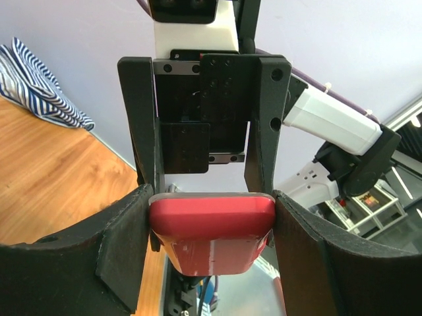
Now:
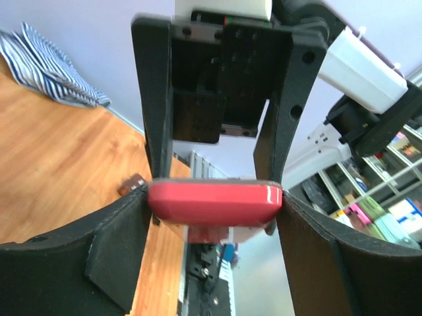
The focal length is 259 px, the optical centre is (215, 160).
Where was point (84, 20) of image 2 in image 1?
[78, 44]
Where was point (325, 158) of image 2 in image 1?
[314, 194]
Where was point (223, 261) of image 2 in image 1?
[203, 303]
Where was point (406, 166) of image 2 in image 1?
[367, 215]
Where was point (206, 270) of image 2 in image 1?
[185, 312]
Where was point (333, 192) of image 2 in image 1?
hidden
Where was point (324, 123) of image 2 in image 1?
[313, 161]
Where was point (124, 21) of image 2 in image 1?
[119, 50]
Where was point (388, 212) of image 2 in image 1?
hidden
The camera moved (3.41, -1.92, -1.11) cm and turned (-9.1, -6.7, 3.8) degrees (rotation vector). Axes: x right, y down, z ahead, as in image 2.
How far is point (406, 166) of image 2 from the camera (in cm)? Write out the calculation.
Same point in image 1: (367, 215)
Lens distortion: small
Without the rotation = (367, 215) rotated by (9.1, 6.7, -3.8) degrees = (410, 164)
Shift in x = 410 - 406 = 4 px, too small to triangulate
Depth ~ 358.1 cm
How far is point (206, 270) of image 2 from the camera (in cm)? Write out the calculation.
Same point in image 1: (185, 312)
Lens distortion: small
Without the rotation = (185, 312) rotated by (9.1, 6.7, -3.8) degrees = (225, 261)
Shift in x = 225 - 206 = 19 px
Pixels from centre = 225 - 215 = 10 px
Depth = (focal length * move right - pixels from centre * move ahead) / shift = (259 * 3.41 - 10 * (-1.11)) / 19 = (883.19 - (-11.1)) / 19 = 894.29 / 19 = 47.1 cm
